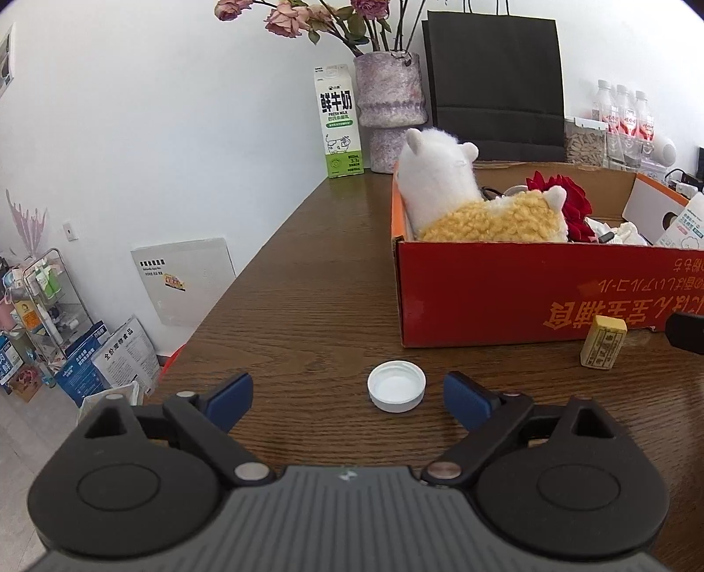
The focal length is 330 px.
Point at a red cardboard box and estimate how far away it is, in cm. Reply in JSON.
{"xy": [506, 295], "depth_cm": 16.0}
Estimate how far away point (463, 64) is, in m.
0.461
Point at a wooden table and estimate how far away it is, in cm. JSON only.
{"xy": [308, 282], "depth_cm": 28.5}
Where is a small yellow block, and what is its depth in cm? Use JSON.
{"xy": [604, 341], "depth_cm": 14.3}
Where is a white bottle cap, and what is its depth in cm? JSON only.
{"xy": [396, 386], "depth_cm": 16.2}
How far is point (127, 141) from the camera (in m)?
0.747
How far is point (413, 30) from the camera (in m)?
0.499
